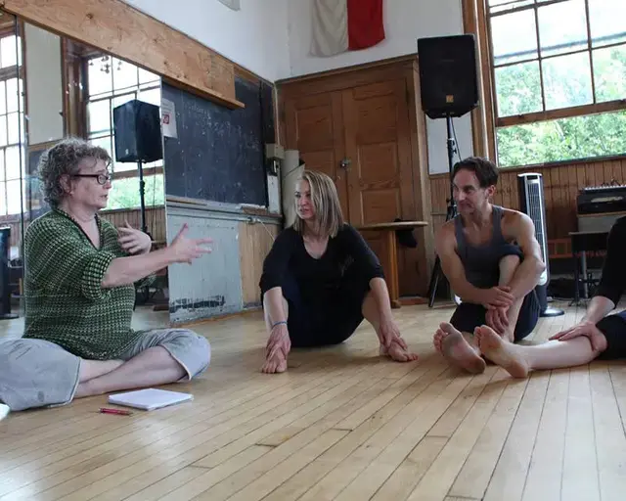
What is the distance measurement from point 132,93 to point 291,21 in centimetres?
296

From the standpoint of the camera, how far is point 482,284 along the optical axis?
248cm

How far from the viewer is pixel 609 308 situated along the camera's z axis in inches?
78.1

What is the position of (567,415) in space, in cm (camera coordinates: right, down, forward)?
(60, 39, 142)

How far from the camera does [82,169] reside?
6.23 feet

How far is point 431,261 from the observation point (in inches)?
221

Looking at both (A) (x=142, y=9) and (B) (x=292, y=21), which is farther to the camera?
(B) (x=292, y=21)

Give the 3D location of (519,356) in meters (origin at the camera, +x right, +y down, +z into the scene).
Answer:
(0.63, 0.32, 1.82)

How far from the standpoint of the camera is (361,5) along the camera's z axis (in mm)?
5918

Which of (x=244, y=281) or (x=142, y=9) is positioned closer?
(x=142, y=9)

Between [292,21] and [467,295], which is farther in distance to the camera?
[292,21]

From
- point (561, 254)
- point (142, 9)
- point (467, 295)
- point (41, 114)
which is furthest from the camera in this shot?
point (561, 254)

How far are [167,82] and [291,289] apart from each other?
2591mm

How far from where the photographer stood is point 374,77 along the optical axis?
19.1 feet

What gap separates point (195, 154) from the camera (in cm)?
475

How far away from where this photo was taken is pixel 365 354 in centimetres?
252

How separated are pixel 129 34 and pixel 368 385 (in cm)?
312

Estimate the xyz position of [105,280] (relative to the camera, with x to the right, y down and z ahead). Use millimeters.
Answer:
(-605, 87, 1740)

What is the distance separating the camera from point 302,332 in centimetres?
270

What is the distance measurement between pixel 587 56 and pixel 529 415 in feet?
15.7

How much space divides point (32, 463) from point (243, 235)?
4.19 meters

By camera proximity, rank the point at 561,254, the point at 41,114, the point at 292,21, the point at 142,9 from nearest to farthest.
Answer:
the point at 41,114 → the point at 142,9 → the point at 561,254 → the point at 292,21

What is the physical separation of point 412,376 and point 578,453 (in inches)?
34.8
